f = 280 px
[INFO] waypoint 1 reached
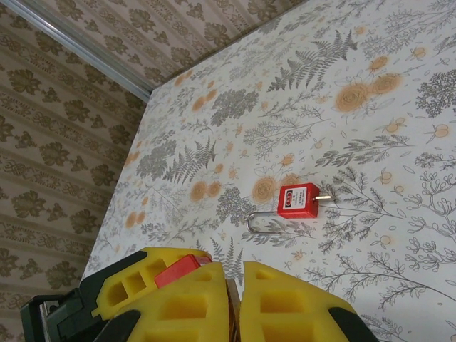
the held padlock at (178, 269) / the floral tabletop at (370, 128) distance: 0.301 m.
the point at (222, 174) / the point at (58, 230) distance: 0.512 m.
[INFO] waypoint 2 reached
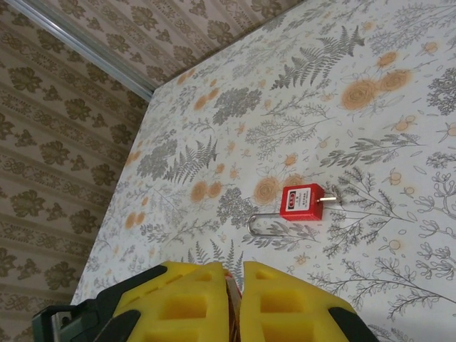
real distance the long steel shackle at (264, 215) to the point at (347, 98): 0.190 m.
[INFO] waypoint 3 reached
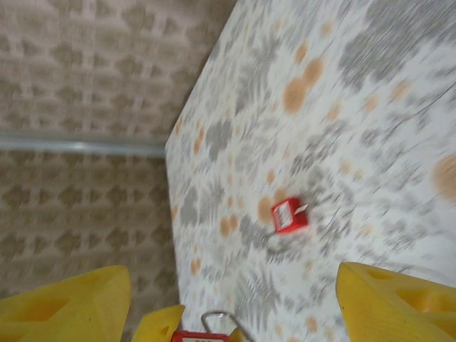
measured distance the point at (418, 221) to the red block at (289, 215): 0.145 m.
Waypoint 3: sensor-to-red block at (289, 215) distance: 0.347 m.
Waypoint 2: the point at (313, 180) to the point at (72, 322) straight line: 0.283 m.
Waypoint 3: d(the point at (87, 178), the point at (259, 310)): 0.714 m.
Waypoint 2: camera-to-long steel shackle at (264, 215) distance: 0.369 m.
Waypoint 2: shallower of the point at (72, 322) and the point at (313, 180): The point at (72, 322).
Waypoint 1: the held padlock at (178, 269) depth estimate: 0.124 m.
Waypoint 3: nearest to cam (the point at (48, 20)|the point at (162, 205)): The point at (48, 20).
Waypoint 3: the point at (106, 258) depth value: 0.829 m.
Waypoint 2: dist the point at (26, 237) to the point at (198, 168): 0.474 m.
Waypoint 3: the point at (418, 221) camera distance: 0.230 m.
